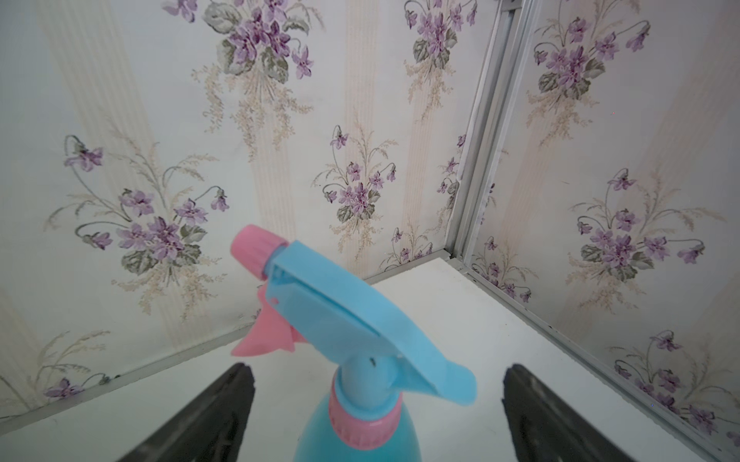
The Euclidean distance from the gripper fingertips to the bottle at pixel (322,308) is 3 cm.
